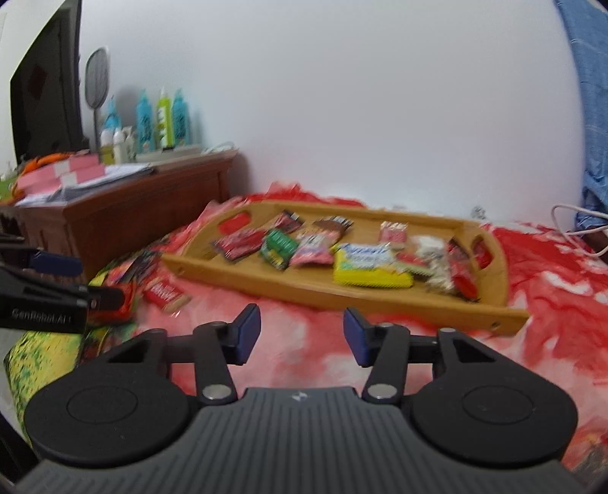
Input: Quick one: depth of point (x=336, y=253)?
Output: 29.8 centimeters
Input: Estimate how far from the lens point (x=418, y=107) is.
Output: 57.1 centimeters
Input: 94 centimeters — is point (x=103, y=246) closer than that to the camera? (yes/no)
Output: yes
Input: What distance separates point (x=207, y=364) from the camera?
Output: 6.8 centimeters
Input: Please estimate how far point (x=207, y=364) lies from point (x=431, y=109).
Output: 68.5 centimeters
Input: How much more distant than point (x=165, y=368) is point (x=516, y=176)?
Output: 46.2 centimeters
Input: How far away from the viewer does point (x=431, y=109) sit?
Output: 56.0 centimeters
